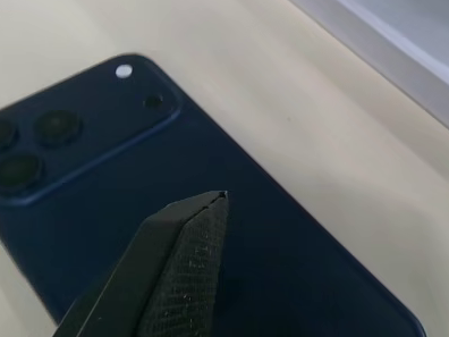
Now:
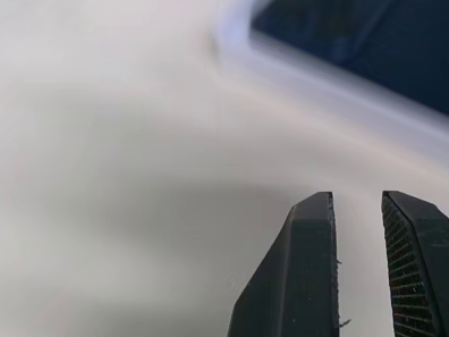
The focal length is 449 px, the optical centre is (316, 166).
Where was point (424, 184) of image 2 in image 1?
out of view
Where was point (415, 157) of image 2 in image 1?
out of view
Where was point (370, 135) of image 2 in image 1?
out of view
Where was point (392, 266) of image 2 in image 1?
on the gripper
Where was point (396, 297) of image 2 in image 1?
on the gripper
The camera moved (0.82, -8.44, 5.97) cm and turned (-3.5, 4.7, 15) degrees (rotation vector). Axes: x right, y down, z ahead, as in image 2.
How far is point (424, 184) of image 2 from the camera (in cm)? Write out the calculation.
Match in image 1: out of view, so can't triangulate
Estimated depth ≈ 14.8 cm
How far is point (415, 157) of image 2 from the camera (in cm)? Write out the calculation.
Match in image 1: out of view, so can't triangulate
Estimated depth ≈ 15.3 cm
